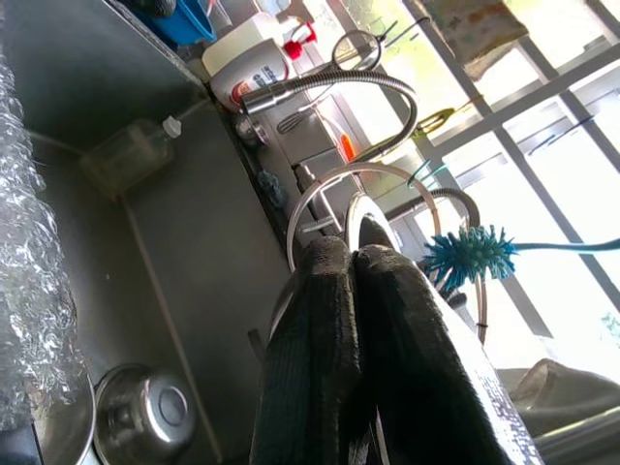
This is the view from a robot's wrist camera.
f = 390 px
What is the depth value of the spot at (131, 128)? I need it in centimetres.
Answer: 59.6 centimetres, roughly.
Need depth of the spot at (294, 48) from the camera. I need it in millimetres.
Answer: Its depth is about 641 millimetres.
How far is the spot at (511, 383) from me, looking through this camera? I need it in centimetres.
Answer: It's 47.6 centimetres away.
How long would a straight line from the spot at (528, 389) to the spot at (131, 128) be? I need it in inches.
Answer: Roughly 25.3 inches in a straight line.
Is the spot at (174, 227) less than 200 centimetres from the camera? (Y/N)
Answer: Y.
